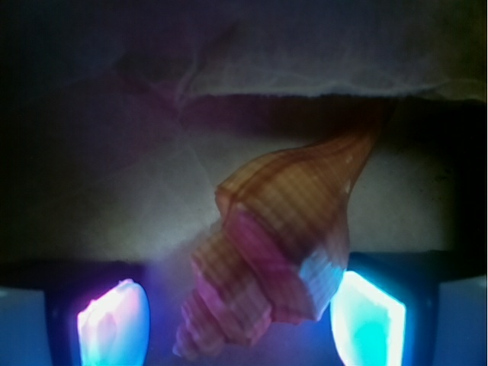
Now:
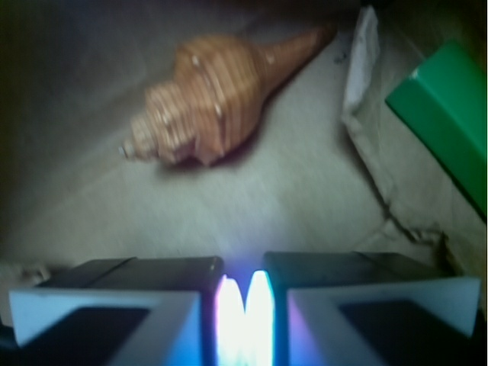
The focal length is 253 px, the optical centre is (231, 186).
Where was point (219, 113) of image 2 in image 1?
moved
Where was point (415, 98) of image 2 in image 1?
out of view
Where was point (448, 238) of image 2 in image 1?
out of view
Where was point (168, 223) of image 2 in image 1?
out of view
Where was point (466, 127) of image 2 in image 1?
out of view
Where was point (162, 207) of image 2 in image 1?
out of view
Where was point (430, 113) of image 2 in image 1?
out of view
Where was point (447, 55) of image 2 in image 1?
out of view
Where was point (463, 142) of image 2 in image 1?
out of view
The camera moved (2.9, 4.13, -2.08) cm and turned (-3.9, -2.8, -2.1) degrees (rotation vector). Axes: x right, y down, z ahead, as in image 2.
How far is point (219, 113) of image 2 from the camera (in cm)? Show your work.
In image 1: it moved, so can't triangulate
Depth ≈ 6.2 cm
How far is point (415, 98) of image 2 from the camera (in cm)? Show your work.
In image 1: out of view, so can't triangulate
Depth ≈ 7.1 cm
